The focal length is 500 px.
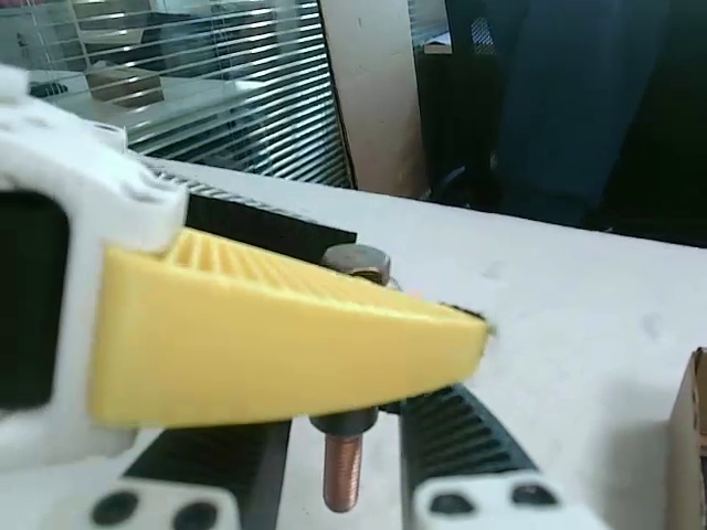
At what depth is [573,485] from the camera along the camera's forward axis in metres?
0.223

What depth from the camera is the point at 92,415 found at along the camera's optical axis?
0.065 meters

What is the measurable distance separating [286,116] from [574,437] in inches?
35.86

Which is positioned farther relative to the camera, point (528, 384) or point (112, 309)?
point (528, 384)

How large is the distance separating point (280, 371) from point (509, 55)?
0.447m

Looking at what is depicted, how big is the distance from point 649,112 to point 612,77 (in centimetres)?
9.3

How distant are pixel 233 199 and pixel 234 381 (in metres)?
0.066

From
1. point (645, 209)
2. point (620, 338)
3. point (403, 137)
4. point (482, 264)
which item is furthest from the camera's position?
point (403, 137)

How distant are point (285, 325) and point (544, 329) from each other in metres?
0.274

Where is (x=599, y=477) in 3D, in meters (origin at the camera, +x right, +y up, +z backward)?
(0.106, -0.095, -0.225)

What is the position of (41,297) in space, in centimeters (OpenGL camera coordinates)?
(-3.9, -0.4, -6.1)

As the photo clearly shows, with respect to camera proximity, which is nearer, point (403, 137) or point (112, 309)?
point (112, 309)

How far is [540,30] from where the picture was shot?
0.412 m

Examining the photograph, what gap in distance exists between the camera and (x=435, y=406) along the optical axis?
0.326ft

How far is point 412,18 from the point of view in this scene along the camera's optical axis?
4.259 feet

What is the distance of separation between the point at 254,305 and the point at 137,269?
15 mm

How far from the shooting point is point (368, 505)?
22.1 cm

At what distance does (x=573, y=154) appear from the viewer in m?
0.429

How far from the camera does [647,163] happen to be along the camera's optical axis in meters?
0.505

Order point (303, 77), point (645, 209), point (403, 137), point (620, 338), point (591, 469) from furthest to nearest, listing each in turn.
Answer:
point (403, 137) > point (303, 77) > point (645, 209) > point (620, 338) > point (591, 469)

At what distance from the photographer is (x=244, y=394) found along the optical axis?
6.8cm

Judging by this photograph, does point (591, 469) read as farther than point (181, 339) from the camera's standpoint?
Yes

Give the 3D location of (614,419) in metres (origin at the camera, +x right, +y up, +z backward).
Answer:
(0.126, -0.077, -0.251)
